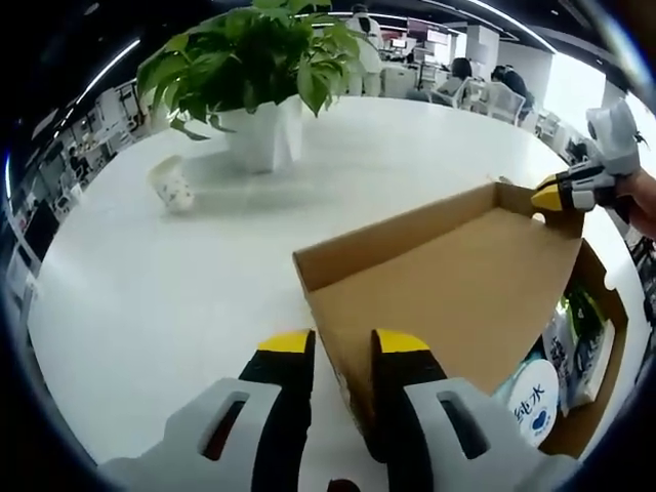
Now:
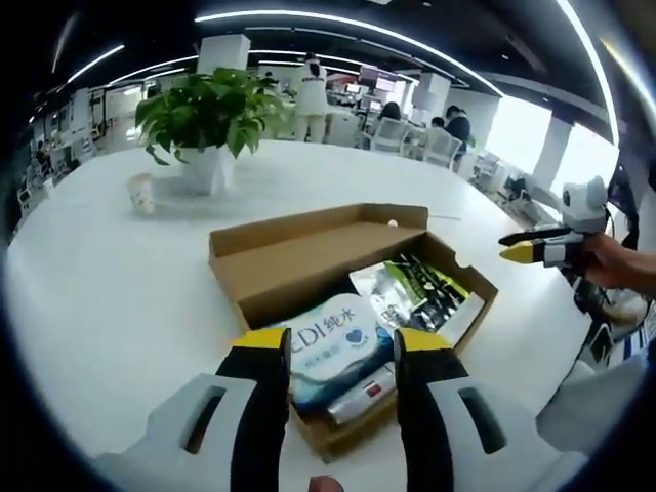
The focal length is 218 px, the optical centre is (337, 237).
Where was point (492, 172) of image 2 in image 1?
[553, 133]
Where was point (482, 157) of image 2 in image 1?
[543, 116]
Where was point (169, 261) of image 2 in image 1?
[224, 293]
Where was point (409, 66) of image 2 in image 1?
[453, 18]
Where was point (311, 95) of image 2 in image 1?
[360, 51]
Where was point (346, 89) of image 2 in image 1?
[392, 45]
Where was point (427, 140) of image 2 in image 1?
[489, 96]
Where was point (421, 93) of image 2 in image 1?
[473, 45]
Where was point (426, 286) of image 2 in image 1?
[579, 314]
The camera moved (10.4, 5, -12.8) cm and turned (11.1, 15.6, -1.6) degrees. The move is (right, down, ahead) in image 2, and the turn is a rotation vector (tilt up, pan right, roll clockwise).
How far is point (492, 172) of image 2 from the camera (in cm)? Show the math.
Same point in image 1: (553, 133)
Lens distortion: too large to triangulate
Depth ≈ 379.0 cm
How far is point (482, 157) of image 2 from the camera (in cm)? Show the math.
Same point in image 1: (543, 116)
Lens distortion: too large to triangulate
Depth ≈ 384.6 cm
